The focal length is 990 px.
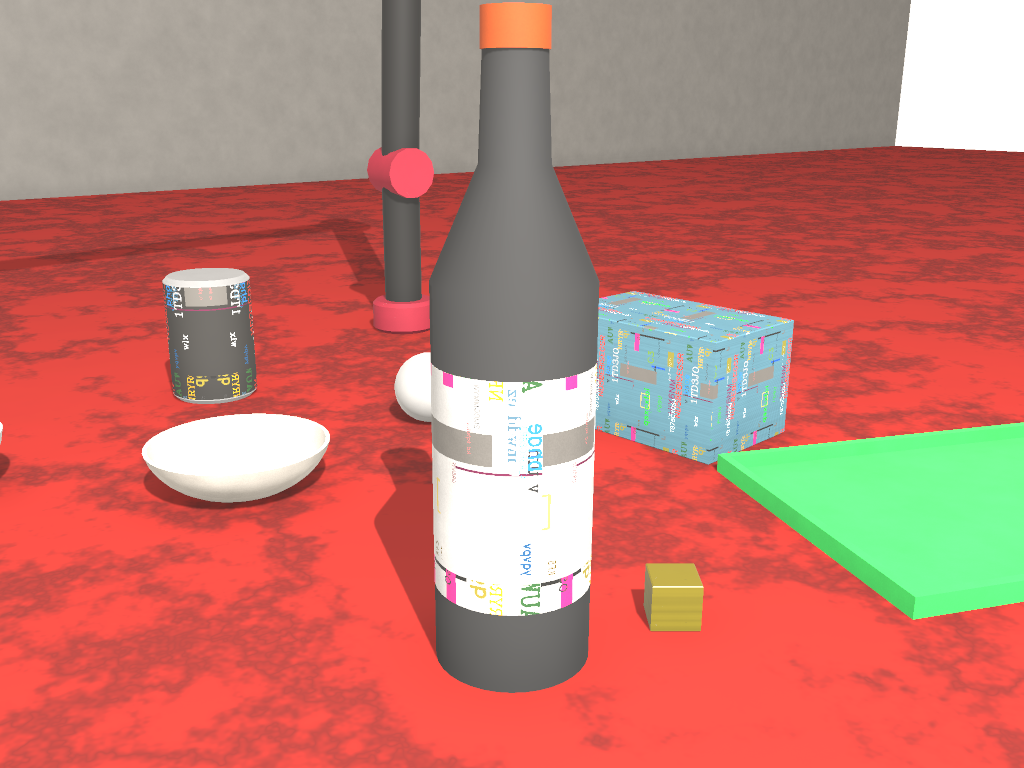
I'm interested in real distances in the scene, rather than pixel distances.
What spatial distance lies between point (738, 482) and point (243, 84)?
2.44m

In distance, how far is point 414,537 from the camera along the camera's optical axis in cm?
61.7

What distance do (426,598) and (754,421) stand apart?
1.117 feet

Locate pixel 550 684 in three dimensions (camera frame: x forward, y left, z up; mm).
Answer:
(463, -18, -140)

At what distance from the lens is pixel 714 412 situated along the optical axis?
729 millimetres

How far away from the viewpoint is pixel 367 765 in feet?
1.34

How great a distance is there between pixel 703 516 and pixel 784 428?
0.20m

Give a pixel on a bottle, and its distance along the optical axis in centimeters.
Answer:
(513, 389), 41.7 centimeters

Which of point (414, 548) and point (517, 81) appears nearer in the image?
point (517, 81)

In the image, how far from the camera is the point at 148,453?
0.67m

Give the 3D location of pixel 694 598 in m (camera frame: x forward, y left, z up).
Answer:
(0.505, -0.093, -0.109)

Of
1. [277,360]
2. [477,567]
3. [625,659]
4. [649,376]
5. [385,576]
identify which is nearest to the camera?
[477,567]

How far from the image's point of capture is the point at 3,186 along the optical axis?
243.3 cm

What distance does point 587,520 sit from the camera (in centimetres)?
45.8

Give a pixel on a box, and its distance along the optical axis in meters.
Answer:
(690, 374), 0.734 meters

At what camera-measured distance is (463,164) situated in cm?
332.6

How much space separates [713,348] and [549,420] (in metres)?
0.32

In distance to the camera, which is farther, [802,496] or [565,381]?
[802,496]

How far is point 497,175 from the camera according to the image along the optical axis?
0.41 meters
